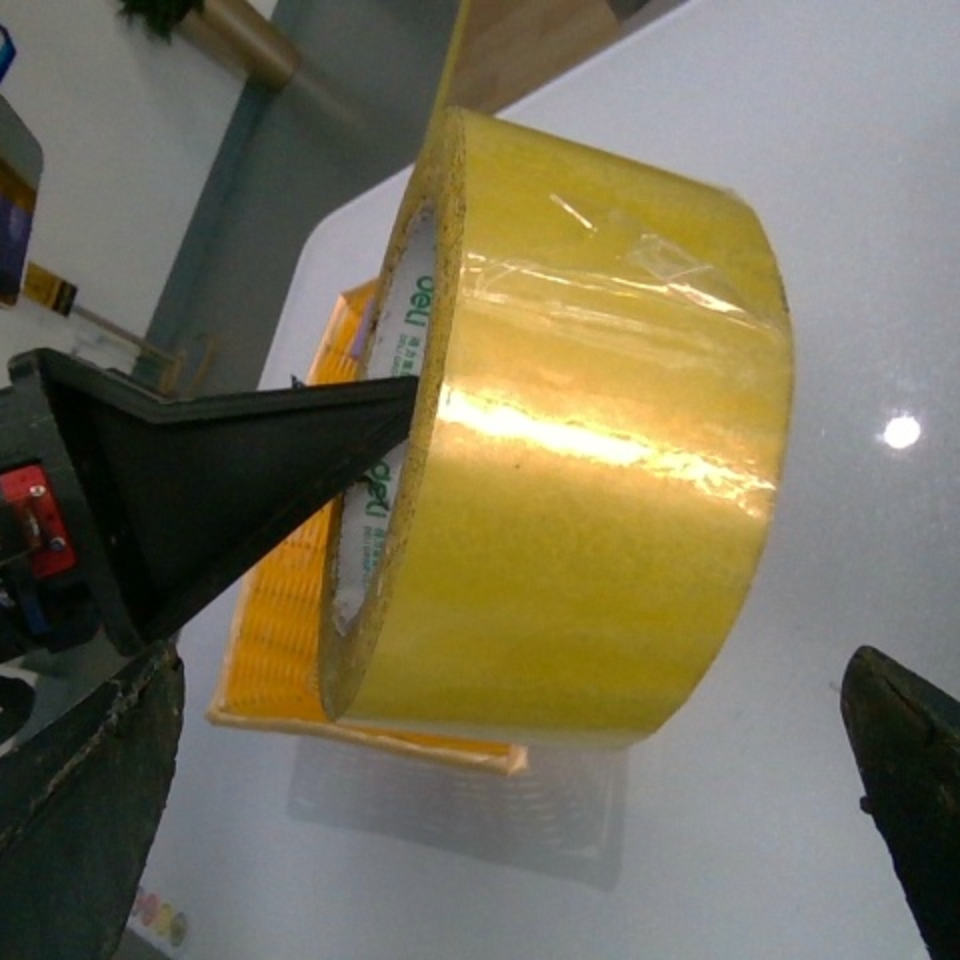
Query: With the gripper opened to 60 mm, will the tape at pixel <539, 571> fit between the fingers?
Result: yes
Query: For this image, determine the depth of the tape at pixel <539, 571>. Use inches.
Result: 3.7 in
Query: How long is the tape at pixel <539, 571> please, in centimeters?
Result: 8.4 cm
